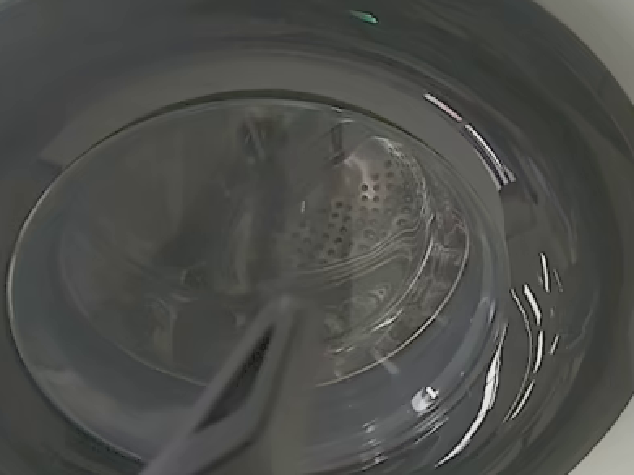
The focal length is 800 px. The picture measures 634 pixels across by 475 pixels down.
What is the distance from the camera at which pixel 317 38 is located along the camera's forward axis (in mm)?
395

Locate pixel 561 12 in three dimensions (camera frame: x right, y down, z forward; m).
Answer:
(0.134, -0.125, 0.427)

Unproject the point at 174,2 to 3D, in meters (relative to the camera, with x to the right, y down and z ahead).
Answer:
(-0.063, -0.105, 0.375)

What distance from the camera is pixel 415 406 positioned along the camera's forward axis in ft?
1.928

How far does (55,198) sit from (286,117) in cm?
13.0

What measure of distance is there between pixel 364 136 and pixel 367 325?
0.511 feet

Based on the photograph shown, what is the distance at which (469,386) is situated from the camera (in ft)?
1.841

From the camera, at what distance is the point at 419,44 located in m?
0.393

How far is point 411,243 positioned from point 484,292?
2.38 inches

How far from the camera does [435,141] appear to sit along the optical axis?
443 millimetres

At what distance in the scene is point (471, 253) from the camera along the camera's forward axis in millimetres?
528

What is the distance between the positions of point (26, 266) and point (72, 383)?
0.311 ft

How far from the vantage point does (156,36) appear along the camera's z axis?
38.8 centimetres

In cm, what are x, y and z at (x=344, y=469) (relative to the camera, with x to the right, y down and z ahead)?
(2.0, 17.3, 59.4)

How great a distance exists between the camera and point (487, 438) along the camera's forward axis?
0.553 metres

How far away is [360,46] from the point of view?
397 millimetres

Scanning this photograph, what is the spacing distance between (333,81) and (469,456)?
29.5 centimetres
